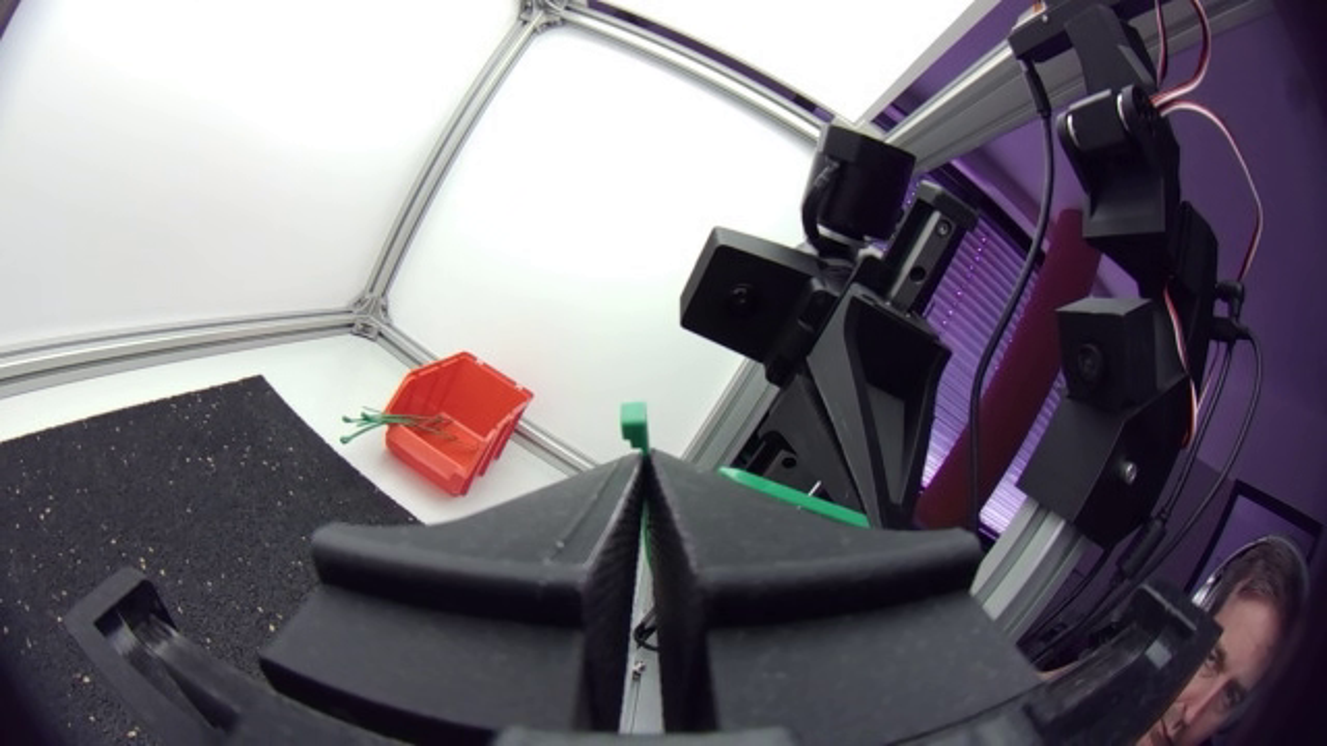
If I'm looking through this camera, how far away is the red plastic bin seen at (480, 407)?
roughly 75.2 cm

